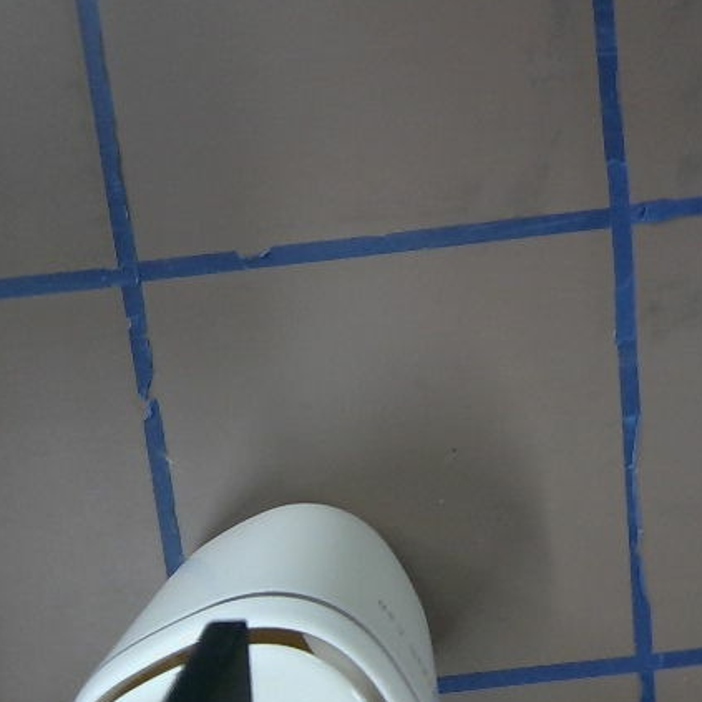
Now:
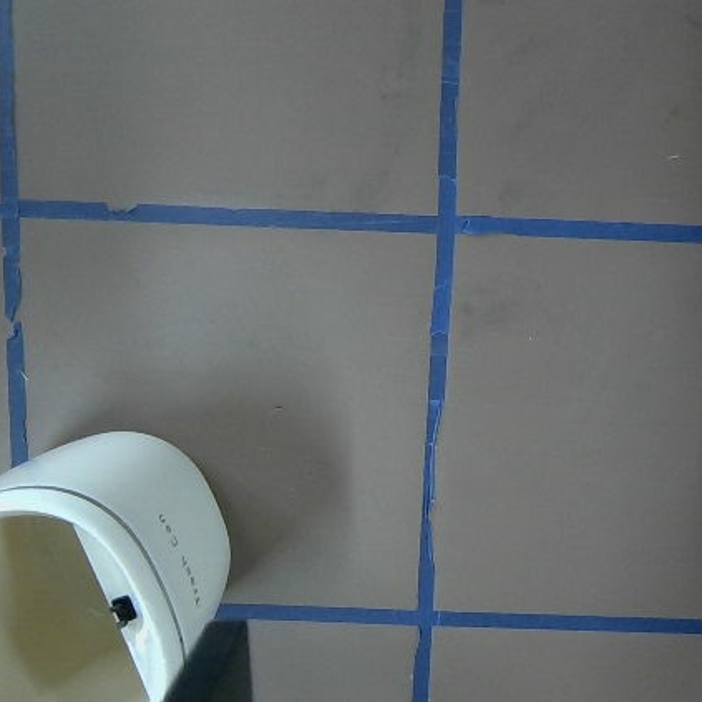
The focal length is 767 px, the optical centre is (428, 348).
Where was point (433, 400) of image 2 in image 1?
[628, 417]
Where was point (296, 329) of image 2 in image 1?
[465, 360]
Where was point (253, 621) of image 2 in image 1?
[453, 694]
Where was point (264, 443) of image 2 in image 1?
[444, 494]
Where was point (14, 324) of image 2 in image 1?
[149, 403]
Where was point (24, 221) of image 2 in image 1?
[146, 285]
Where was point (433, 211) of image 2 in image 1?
[605, 203]
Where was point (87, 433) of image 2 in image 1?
[247, 514]
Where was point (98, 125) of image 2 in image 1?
[216, 164]
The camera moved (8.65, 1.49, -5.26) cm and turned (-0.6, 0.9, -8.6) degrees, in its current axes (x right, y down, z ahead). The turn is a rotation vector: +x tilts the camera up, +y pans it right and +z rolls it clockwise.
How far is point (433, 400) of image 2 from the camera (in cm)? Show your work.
Same point in image 1: (628, 417)
Lens distortion: small
Without the rotation = (628, 417) rotated by (0.6, -0.9, 8.6) degrees = (603, 437)
Shift in x = 603 − 433 = 170 px
Pixels from centre = 603 − 428 = 175 px
Depth = (focal length × move right − pixels from centre × move ahead) / shift = (767 × 8.65 − 175 × (-5.26)) / 170 = (6634.55 − (-920.5)) / 170 = 7555.05 / 170 = 44.4 cm
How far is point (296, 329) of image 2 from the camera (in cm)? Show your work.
Same point in image 1: (465, 360)
Lens distortion: small
Without the rotation = (465, 360) rotated by (0.6, -0.9, 8.6) degrees = (451, 356)
Shift in x = 451 − 296 = 155 px
Pixels from centre = 451 − 428 = 23 px
Depth = (focal length × move right − pixels from centre × move ahead) / shift = (767 × 8.65 − 23 × (-5.26)) / 155 = (6634.55 − (-120.98)) / 155 = 6755.53 / 155 = 43.6 cm
